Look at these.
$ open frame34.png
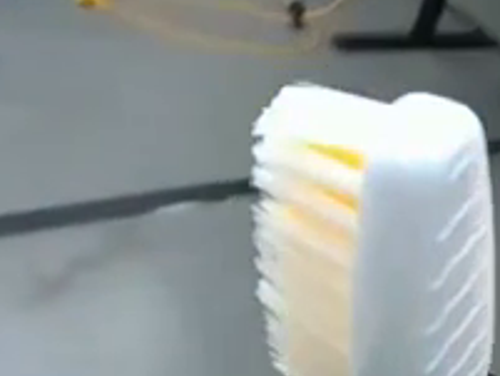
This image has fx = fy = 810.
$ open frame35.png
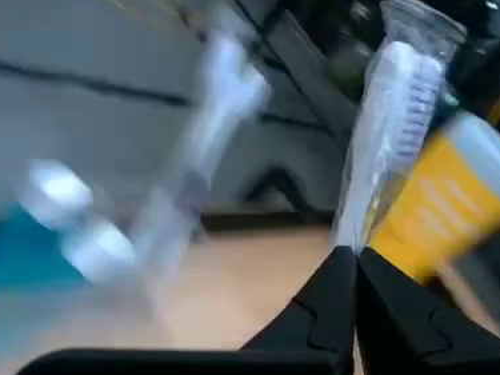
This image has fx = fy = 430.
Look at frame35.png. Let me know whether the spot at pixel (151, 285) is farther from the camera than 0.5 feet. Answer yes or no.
yes
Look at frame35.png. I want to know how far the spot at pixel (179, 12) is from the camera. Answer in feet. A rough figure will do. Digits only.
9
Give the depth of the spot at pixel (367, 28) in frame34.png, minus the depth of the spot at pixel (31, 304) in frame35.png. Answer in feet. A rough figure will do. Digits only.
9
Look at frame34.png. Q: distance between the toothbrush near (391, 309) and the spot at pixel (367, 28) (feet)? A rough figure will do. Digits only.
10
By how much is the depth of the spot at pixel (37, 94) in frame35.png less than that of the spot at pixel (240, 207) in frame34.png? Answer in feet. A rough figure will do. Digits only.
1
